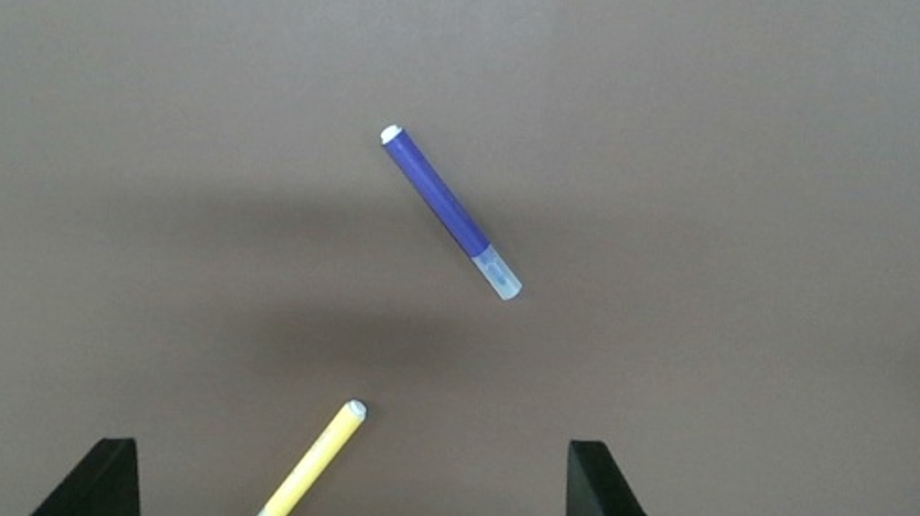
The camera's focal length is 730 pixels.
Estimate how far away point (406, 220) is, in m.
0.460
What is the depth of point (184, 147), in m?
0.451
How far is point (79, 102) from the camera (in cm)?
44.6
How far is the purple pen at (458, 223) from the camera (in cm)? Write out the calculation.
Actual size ~ 13.4 cm
Edges: (386, 128), (513, 295)
Apparent size = sqrt((513 - 386)**2 + (295 - 128)**2) = 210 px
Depth = focal length * actual size / apparent size = 730 * 13.4 / 210 = 46.6 cm
